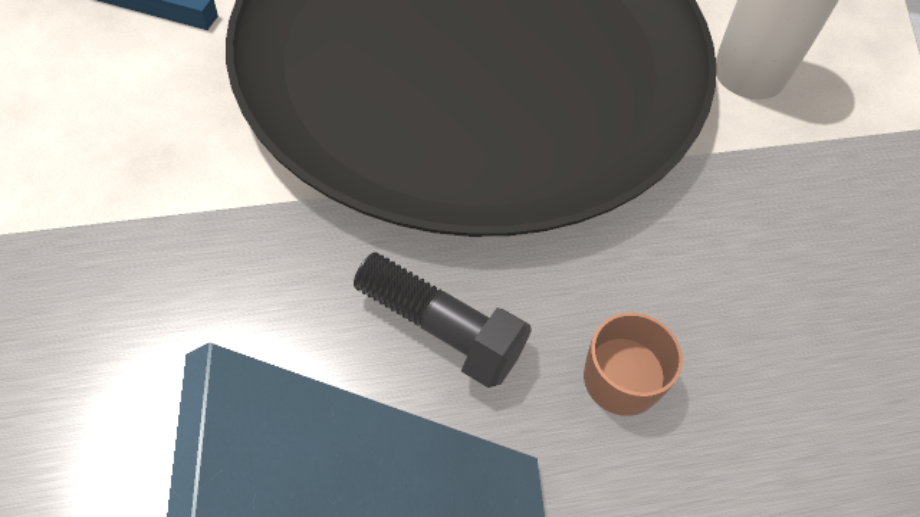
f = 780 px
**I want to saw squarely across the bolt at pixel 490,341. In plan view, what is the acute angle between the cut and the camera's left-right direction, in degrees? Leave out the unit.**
62

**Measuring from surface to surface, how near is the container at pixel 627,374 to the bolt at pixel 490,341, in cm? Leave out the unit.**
2.1

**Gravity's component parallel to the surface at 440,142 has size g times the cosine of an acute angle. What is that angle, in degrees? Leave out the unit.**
90

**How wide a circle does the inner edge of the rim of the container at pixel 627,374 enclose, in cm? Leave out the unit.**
2.8

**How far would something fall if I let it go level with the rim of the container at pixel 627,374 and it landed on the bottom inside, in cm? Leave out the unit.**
1.6

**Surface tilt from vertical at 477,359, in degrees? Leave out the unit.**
30

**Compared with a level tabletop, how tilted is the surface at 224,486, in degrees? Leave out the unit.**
49

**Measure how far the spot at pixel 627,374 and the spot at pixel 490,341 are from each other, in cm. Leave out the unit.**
5.4

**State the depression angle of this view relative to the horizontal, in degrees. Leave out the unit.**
58

